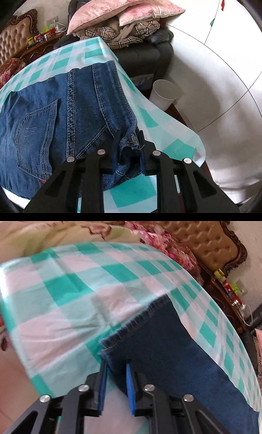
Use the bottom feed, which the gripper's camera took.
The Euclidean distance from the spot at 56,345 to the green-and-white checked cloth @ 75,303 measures 6.0cm.
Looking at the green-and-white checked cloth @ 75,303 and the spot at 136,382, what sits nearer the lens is the spot at 136,382.
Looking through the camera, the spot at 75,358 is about 11.5cm away.
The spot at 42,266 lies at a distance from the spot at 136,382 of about 21.4cm.
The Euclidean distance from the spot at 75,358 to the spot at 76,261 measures 17.8cm.
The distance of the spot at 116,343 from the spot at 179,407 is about 7.8cm.
